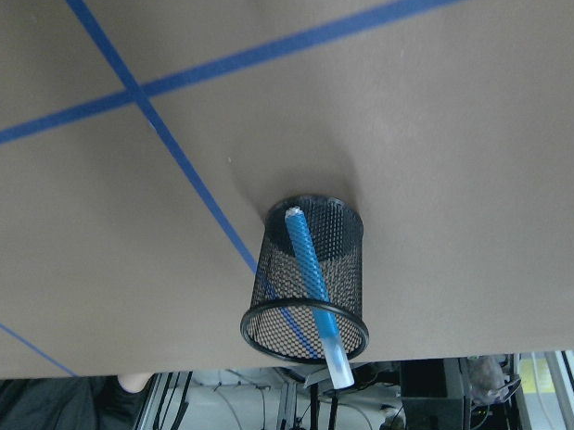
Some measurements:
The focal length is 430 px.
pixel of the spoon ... can't see any spoon
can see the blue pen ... yes
